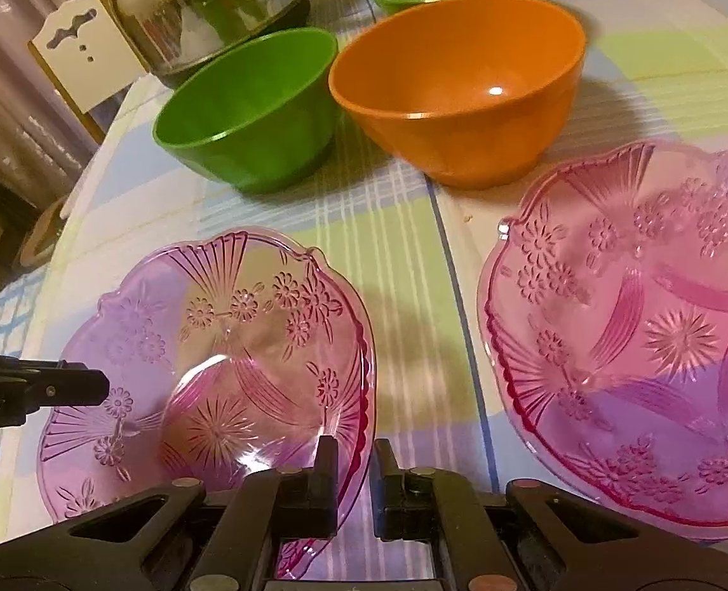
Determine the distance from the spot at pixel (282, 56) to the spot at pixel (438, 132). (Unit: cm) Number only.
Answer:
21.0
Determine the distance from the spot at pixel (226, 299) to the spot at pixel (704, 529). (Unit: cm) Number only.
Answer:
20.8
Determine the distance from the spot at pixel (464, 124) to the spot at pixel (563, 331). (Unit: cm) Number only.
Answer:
9.6
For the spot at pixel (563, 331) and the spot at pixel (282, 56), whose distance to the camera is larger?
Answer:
spot at pixel (282, 56)
